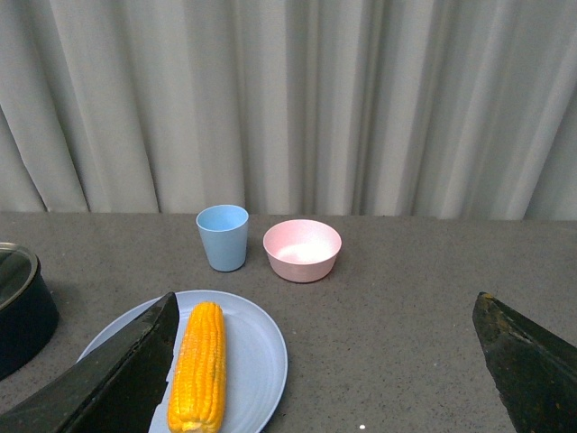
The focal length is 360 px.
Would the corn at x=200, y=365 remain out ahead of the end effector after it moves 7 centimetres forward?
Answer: yes
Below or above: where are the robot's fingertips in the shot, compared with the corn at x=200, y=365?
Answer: above
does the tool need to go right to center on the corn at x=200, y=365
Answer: no
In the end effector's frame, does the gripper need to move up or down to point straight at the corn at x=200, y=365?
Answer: down
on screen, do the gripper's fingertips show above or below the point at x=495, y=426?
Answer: above
